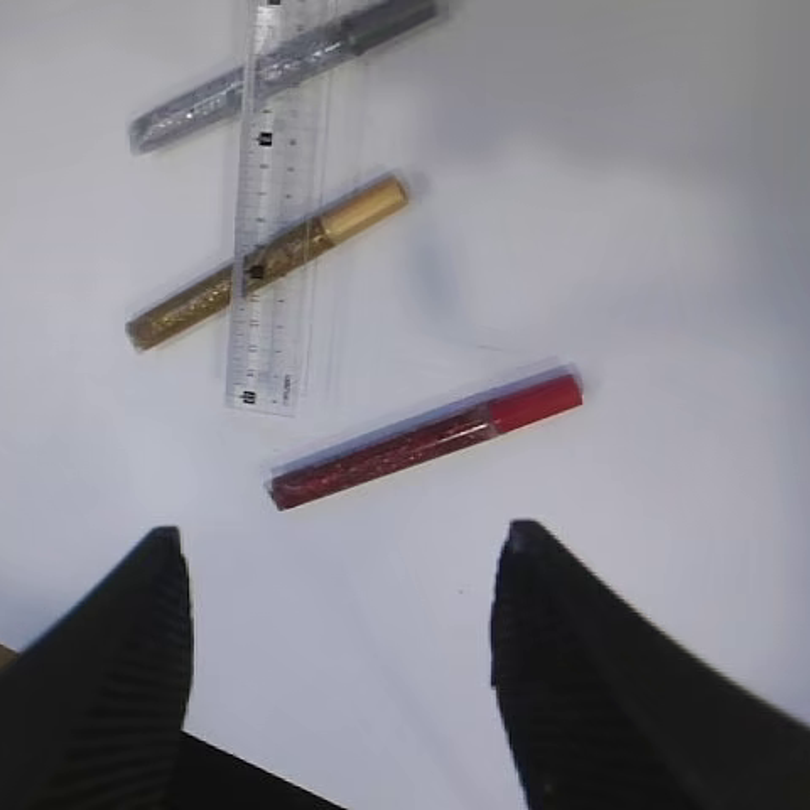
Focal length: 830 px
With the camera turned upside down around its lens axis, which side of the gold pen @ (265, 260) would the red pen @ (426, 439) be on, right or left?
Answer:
Left
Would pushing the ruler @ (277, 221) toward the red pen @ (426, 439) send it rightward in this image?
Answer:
Yes
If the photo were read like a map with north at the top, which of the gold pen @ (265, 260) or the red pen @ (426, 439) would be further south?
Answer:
The red pen
